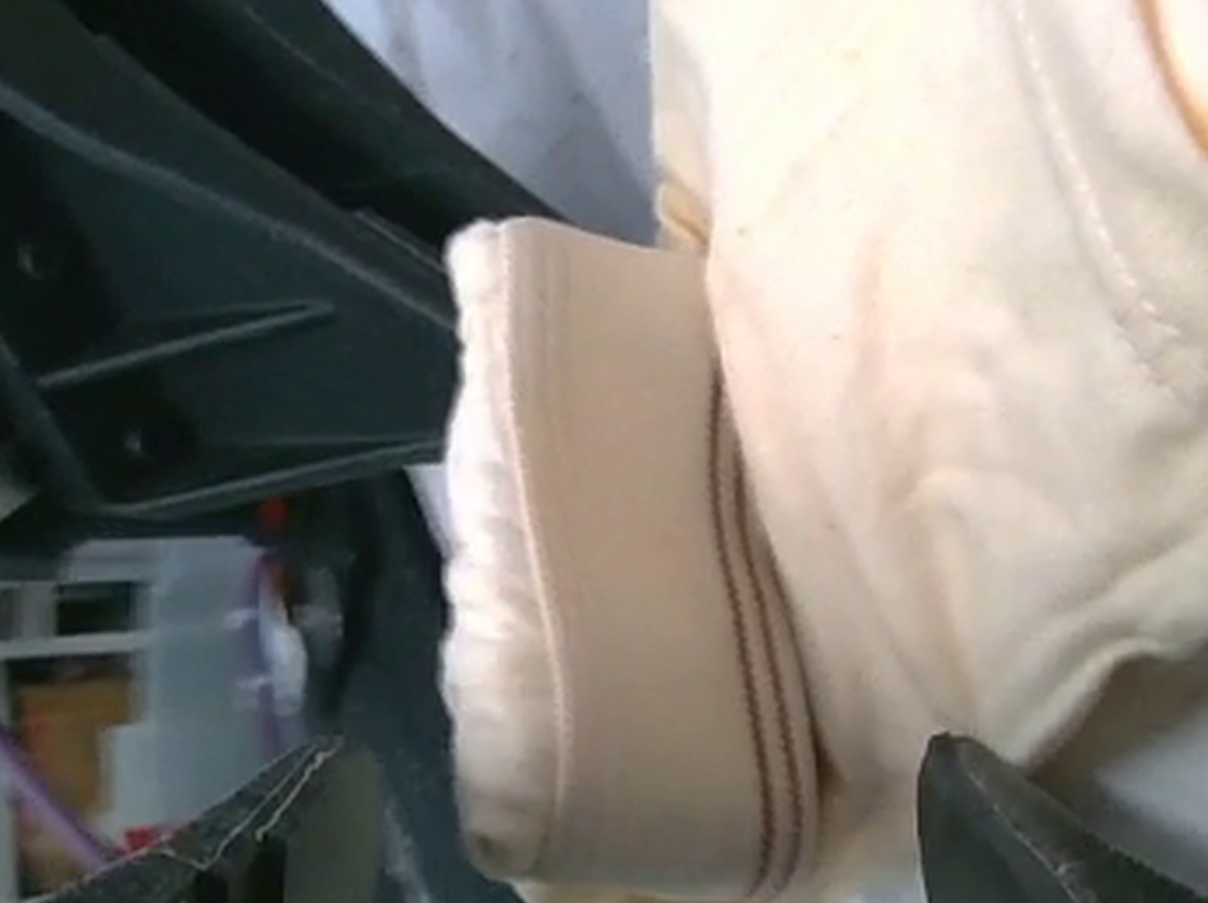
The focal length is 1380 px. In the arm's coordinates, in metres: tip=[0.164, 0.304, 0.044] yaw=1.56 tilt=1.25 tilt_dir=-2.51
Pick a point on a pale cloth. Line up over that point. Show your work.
Pale cloth: at (1188, 145)
Going straight down, the gripper lands at: (650, 770)
Offset right in the image ≈ 0.068 m
Offset up in the image ≈ 0.050 m
Image right, in the arm's axes = (cos(yaw), sin(yaw)) = (cos(1.56), sin(1.56)) = (0.011, 1.000)
Image up, in the arm's axes = (-sin(yaw), cos(yaw)) = (-1.000, 0.011)
Move = offset right * image right + offset up * image up = 0.068 * (0.011, 1.000) + 0.050 * (-1.000, 0.011) = (-0.049, 0.069) m
Goal = tip + move = (0.164, 0.304) + (-0.049, 0.069) = (0.115, 0.373) m
Length of the move = sqrt((-0.049)^2 + 0.069^2) = 0.085 m
Lined up to begin with (within 0.02 m)? 0.085 >= 0.02, so no
